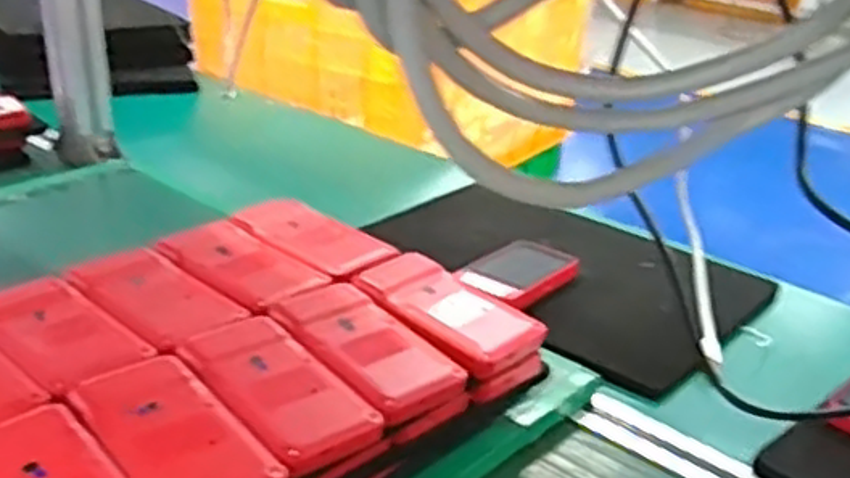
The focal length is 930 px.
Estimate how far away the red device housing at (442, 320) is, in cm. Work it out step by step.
Edge pixels: (365, 270), (523, 360)
True size ≈ 11.7 cm
Apparent size = sqrt((523 - 365)^2 + (360 - 270)^2) = 182 px
Depth = focal length * true size / apparent size = 930 * 11.7 / 182 = 59.8 cm
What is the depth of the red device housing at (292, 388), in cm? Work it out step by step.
Edge pixels: (221, 325), (345, 459)
True size ≈ 9.9 cm
Apparent size = sqrt((345 - 221)^2 + (459 - 325)^2) = 183 px
Depth = focal length * true size / apparent size = 930 * 9.9 / 183 = 50.3 cm
